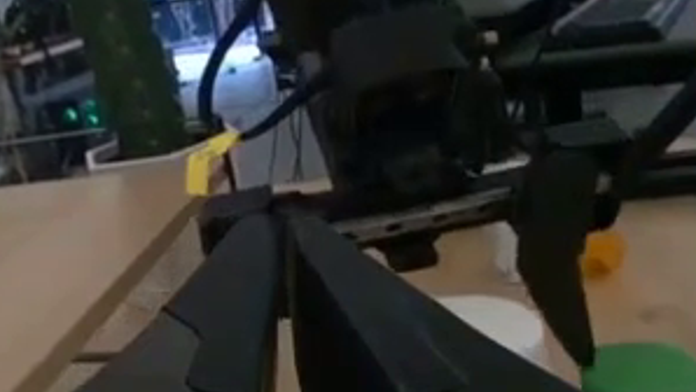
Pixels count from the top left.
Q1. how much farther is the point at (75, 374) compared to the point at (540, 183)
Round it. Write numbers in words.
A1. twenty-four centimetres

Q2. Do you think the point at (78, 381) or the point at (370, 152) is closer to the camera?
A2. the point at (370, 152)

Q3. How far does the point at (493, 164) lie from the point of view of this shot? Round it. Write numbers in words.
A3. thirty-five centimetres

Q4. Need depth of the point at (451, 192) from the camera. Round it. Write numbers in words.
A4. thirty-three centimetres

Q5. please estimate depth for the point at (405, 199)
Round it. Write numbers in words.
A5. thirty-three centimetres

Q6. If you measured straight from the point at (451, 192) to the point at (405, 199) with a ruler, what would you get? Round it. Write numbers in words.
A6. two centimetres

